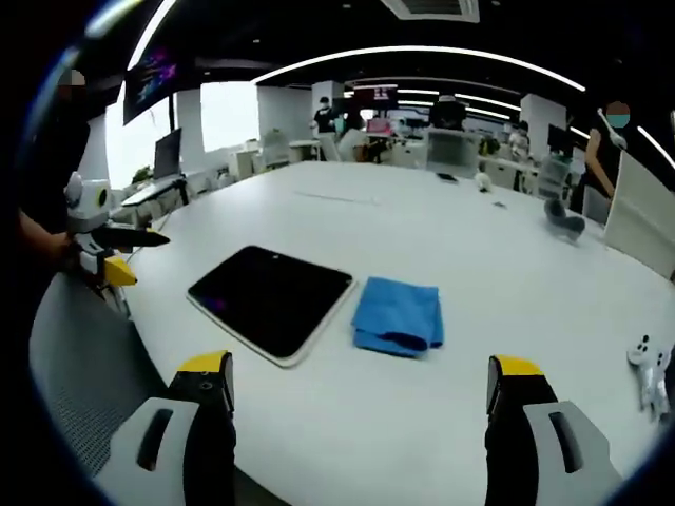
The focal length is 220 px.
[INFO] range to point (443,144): 4.8 feet
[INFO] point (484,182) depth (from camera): 2.6 feet
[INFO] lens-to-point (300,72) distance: 13.6 feet
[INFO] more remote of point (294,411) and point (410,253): point (410,253)
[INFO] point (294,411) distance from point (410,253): 1.0 feet
